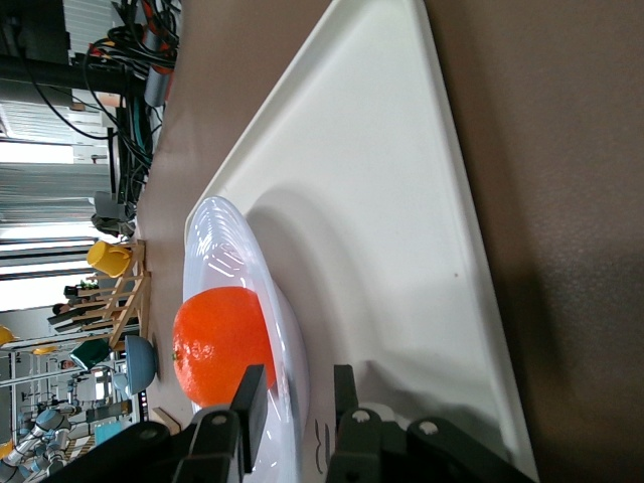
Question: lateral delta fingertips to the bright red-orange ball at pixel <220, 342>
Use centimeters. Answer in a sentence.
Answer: Relative to the jaws, the side-to-side position of the bright red-orange ball at pixel <220, 342> is 4cm left.

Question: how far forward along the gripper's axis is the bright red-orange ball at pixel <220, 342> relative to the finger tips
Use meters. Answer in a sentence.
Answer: The forward offset of the bright red-orange ball at pixel <220, 342> from the gripper's fingertips along the gripper's axis is 0.04m.

